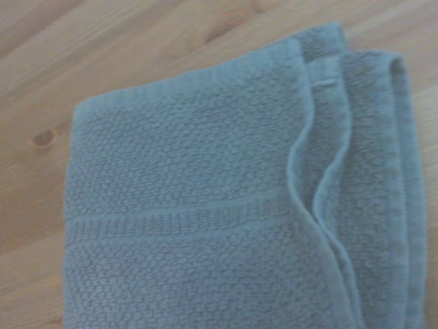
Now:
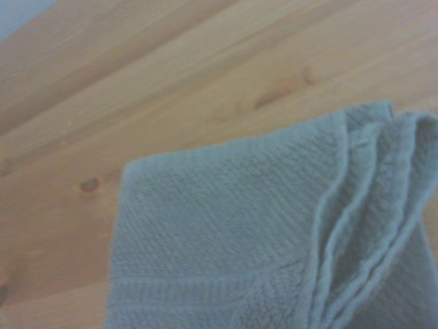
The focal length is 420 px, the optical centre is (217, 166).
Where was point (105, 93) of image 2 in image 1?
[51, 41]
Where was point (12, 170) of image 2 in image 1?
out of view
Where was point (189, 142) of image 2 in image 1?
[141, 84]
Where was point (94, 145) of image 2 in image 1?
[44, 97]
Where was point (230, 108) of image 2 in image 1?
[181, 45]
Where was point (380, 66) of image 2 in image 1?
out of view
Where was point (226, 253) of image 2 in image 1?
[183, 186]
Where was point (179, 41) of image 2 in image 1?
out of view
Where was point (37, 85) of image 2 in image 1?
out of view
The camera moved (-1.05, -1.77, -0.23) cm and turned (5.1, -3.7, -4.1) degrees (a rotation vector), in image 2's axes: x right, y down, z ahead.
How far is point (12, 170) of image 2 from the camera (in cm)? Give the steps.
Same point in image 1: out of view, so can't triangulate
Depth by eye ≈ 44.1 cm
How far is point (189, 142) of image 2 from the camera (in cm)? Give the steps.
Same point in image 1: (141, 84)
Lens distortion: small
Without the rotation = (141, 84) rotated by (-5.1, 3.7, 4.1) degrees = (174, 119)
Disparity in y = 119 − 142 = -23 px
Pixels from centre = 119 − 166 = -47 px
Depth = (focal length × move down − pixels from centre × move ahead) / disparity = (420 × (-1.77) − (-47) × (-0.23)) / (-23) = (-743.4 − 10.81) / (-23) = -754.21 / (-23) = 32.8 cm
